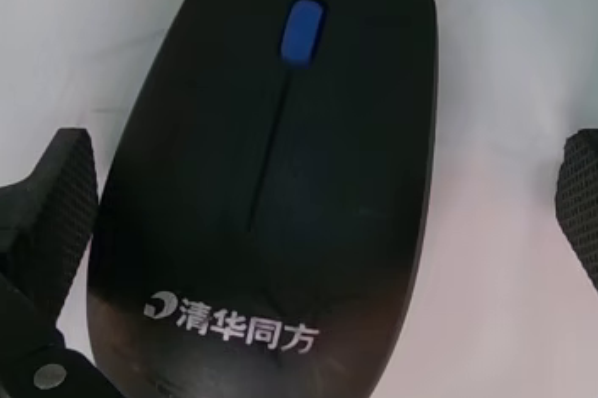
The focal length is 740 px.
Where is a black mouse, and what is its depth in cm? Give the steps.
Pixel: (266, 185)
Edge pixels: (108, 178), (421, 237)
Size in the image = sqrt((421 - 108)**2 + (237 - 178)**2) = 319 px
Real size ~ 5.7 cm
Depth = focal length * real size / size in the image = 740 * 5.7 / 319 = 13.2 cm
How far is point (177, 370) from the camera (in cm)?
12.0
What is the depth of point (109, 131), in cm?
17.8
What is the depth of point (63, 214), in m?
0.129
